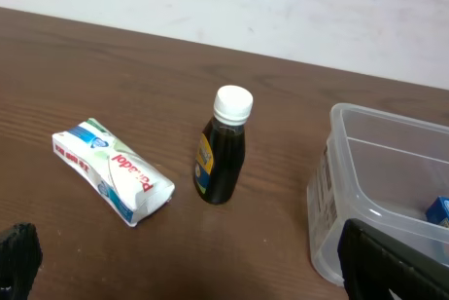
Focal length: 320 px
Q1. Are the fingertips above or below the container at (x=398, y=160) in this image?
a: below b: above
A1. a: below

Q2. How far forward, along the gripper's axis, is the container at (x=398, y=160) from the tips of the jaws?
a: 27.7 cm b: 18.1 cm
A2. b: 18.1 cm

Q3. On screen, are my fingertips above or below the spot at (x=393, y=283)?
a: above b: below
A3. a: above

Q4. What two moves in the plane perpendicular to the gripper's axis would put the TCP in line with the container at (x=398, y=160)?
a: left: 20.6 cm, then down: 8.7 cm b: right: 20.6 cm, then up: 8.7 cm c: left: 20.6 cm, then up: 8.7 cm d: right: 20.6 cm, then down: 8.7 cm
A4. d: right: 20.6 cm, then down: 8.7 cm

